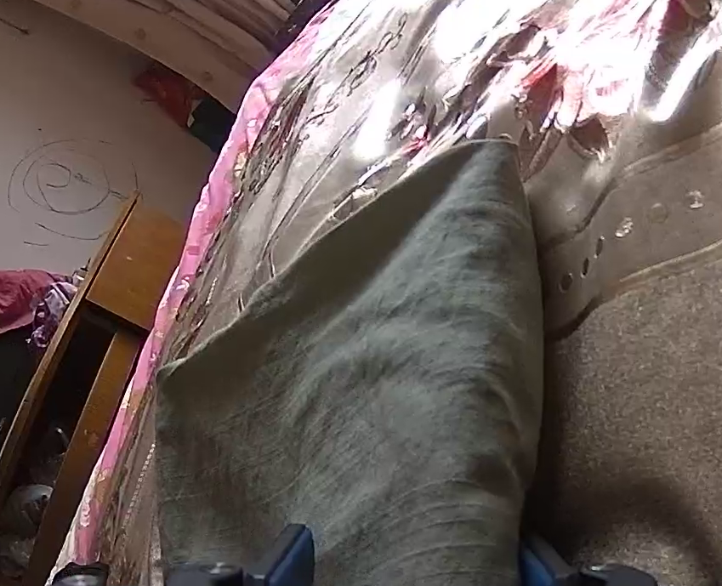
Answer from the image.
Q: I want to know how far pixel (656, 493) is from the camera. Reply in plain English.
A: The picture puts pixel (656, 493) at a depth of 11.3 centimeters.
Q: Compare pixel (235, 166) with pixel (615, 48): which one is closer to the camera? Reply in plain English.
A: Between pixel (235, 166) and pixel (615, 48), the one closer to the camera is pixel (615, 48).
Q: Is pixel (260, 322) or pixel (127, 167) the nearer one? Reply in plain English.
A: Between pixel (260, 322) and pixel (127, 167), the one more in the foreground is pixel (260, 322).
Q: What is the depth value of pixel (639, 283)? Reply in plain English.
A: Measured from the camera, pixel (639, 283) is 14.3 centimeters away.
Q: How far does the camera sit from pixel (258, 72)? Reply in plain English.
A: Measured from the camera, pixel (258, 72) is 220.2 centimeters away.
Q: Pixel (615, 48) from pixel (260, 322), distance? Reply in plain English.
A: The segment joining pixel (615, 48) and pixel (260, 322) has a length of 15.9 centimeters.
